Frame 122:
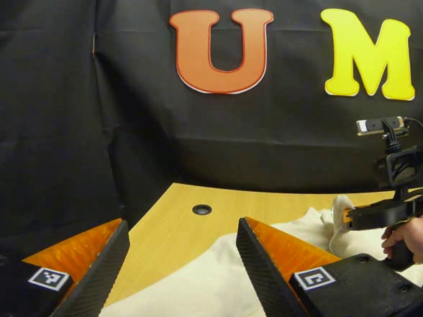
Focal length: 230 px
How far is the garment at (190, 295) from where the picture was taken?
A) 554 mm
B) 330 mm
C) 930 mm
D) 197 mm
B) 330 mm
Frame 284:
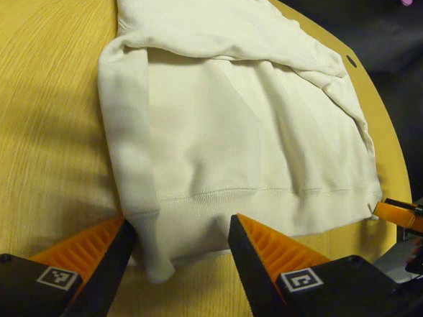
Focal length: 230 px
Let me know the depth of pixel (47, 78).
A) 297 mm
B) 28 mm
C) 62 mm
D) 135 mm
D) 135 mm
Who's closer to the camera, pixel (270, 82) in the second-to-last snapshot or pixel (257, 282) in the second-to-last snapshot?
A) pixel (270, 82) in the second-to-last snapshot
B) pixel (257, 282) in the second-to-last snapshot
B) pixel (257, 282) in the second-to-last snapshot
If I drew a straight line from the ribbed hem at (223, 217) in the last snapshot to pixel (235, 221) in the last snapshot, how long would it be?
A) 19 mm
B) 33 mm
A) 19 mm
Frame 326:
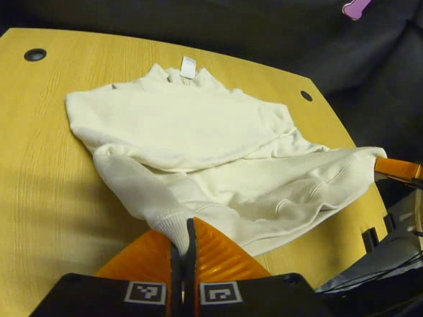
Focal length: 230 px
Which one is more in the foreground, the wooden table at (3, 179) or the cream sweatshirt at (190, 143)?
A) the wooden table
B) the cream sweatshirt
A) the wooden table
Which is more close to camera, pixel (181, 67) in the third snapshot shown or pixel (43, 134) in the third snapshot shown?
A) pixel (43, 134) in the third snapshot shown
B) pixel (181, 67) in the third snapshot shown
A) pixel (43, 134) in the third snapshot shown
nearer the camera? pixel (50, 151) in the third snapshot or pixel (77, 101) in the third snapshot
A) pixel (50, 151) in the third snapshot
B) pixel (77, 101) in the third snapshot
A) pixel (50, 151) in the third snapshot
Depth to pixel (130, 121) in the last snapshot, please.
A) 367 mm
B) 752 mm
A) 367 mm
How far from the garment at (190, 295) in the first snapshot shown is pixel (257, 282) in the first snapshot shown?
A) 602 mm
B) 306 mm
B) 306 mm
